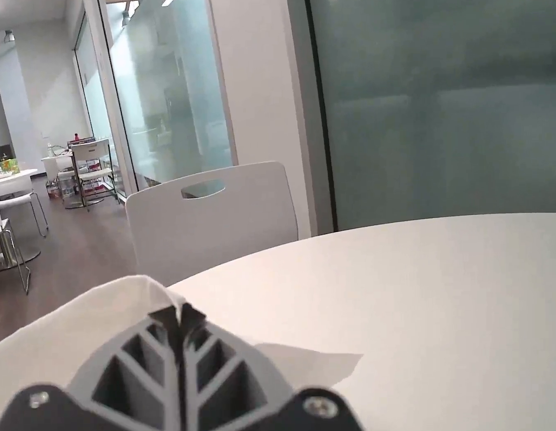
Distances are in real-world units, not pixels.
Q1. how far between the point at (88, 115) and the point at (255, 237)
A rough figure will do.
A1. 5.6 m

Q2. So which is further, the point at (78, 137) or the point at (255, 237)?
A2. the point at (78, 137)

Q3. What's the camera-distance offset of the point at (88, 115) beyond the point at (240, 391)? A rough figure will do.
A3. 5.6 m

